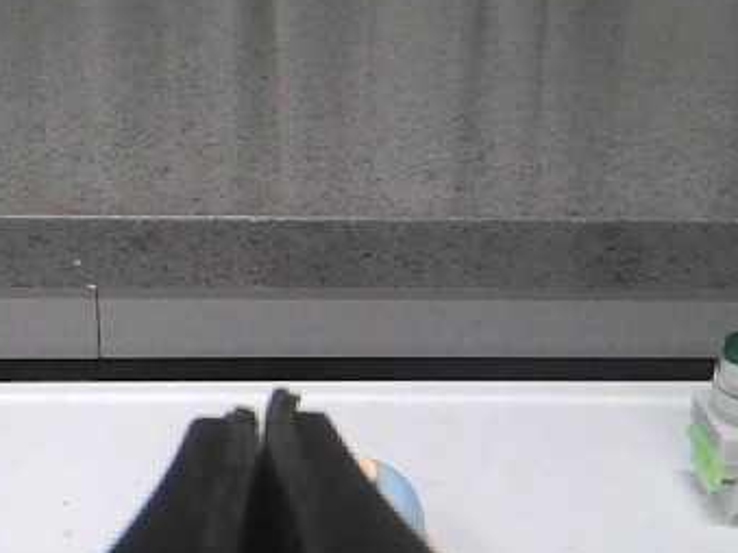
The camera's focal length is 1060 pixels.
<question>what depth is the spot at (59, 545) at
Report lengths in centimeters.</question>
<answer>Approximately 44.2 centimeters.</answer>
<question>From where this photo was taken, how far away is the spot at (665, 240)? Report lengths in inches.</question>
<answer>Approximately 21.3 inches.</answer>
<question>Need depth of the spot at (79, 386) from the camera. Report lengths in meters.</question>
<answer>Approximately 0.546 meters.</answer>
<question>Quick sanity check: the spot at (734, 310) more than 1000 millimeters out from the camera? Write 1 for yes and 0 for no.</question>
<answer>0</answer>
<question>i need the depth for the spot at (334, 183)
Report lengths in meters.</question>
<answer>Approximately 0.559 meters.</answer>
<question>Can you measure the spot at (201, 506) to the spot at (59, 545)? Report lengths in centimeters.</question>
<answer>Approximately 37.4 centimeters.</answer>
